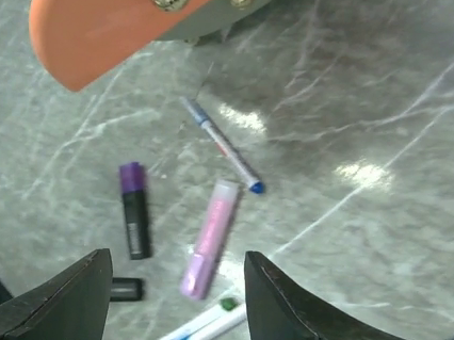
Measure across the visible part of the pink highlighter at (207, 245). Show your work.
True size ≈ 11.3 cm
Opposite edges: (190, 296), (229, 182)
Size in pixels = √((229 - 190)² + (296 - 182)²) = 120 px
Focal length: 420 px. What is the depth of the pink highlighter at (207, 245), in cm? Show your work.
Distance = focal length · true size / size in pixels = 420 · 11.3 / 120 = 39.5 cm
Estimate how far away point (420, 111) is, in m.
0.320
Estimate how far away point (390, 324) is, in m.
0.316
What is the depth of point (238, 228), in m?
0.395
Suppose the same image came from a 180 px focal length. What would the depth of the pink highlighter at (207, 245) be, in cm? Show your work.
Distance = focal length · true size / size in pixels = 180 · 11.3 / 120 = 17.0 cm
